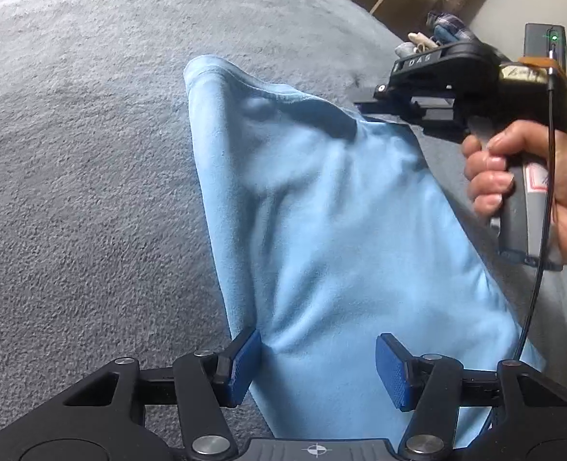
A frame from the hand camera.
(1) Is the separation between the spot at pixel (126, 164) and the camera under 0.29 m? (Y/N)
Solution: Y
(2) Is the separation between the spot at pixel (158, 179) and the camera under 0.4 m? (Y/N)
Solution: Y
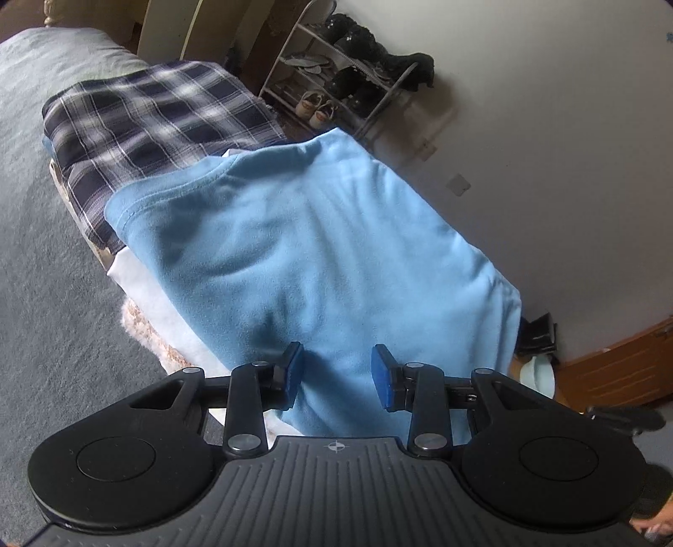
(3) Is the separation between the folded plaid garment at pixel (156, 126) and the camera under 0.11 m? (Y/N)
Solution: N
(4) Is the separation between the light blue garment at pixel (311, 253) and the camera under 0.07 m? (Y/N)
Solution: N
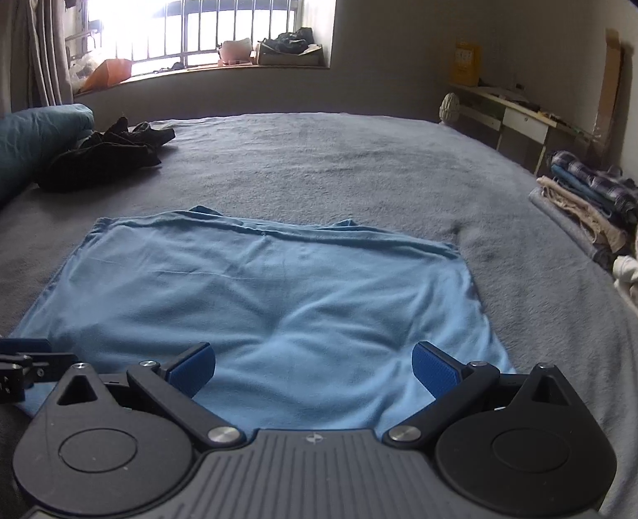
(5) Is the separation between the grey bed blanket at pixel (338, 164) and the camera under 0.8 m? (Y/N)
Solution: Y
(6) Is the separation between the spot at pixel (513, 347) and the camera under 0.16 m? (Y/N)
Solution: N
